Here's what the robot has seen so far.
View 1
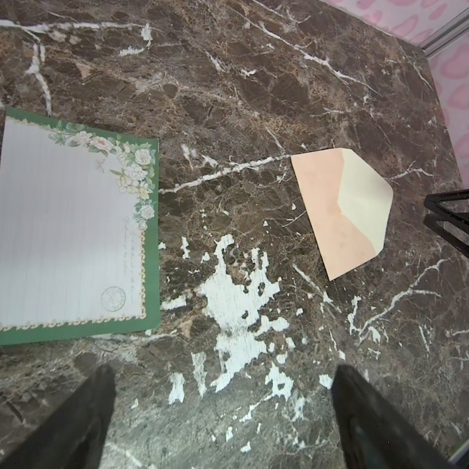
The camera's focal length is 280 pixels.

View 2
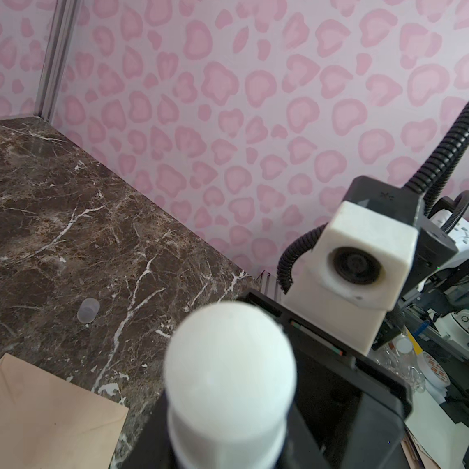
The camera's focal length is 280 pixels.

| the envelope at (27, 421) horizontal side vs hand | left |
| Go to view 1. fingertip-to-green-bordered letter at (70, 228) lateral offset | 124 millimeters to the left |
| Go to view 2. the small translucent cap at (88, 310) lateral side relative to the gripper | left |
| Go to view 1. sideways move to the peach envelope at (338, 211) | 166 millimeters to the right |
